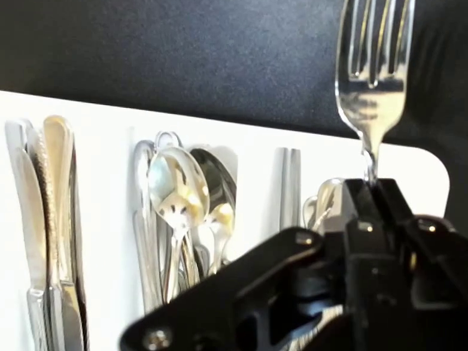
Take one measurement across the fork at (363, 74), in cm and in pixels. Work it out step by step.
Physical size ≈ 2.7 cm
Endpoints: (335, 72), (407, 79)
Size in the image = √((407 − 335)² + (79 − 72)²) = 72 px
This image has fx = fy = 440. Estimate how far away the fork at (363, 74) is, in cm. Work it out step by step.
Depth = focal length × physical size ÷ size in the image = 440 × 2.7 ÷ 72 = 16.5 cm
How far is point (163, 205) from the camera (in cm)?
26.3
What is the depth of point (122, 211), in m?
0.278
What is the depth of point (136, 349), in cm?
8.1
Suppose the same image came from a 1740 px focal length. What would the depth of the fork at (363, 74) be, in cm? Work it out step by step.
Depth = focal length × physical size ÷ size in the image = 1740 × 2.7 ÷ 72 = 65.2 cm
